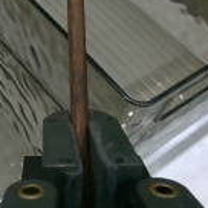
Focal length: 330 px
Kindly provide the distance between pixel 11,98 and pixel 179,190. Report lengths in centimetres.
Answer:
They're about 16.2 cm apart.
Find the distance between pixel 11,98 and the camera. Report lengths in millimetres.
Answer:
About 215 mm from the camera.
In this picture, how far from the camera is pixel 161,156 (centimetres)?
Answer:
It's roughly 25.6 cm from the lens.
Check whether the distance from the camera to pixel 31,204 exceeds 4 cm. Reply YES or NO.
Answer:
YES
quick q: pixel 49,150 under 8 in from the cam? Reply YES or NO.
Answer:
YES
